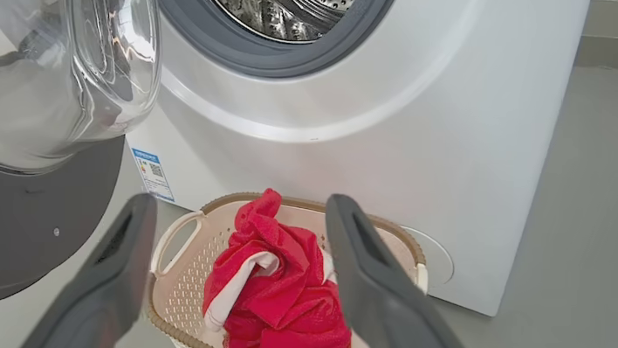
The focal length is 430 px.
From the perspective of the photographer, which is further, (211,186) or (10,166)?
(211,186)

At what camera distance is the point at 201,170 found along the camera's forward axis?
2.121 feet

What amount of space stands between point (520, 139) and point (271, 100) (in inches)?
10.19

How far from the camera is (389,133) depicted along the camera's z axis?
0.457 m

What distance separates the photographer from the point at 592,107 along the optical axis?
2.996 feet

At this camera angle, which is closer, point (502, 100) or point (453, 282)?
point (502, 100)

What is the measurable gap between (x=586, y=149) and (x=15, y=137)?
0.864 m

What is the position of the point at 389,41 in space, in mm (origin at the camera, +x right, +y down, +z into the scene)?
(74, -124, 416)

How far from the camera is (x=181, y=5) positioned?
0.501 meters

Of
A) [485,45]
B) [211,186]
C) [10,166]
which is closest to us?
[10,166]

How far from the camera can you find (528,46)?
0.355 meters

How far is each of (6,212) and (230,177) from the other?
1.214ft

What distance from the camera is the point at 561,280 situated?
61.8 centimetres

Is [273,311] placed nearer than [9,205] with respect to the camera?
No

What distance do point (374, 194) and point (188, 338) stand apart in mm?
253

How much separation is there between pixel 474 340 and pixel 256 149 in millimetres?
335

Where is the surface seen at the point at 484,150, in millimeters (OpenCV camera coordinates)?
(154, -22, 427)

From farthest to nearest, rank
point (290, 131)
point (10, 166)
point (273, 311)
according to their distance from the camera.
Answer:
1. point (290, 131)
2. point (273, 311)
3. point (10, 166)

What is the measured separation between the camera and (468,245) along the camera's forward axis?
0.504m

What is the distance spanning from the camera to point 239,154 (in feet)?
1.914

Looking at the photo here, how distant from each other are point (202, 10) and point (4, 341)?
0.543 meters

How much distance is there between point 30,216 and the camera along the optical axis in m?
0.289

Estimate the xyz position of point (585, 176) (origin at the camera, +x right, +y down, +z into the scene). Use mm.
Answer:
(427, 1, 768)
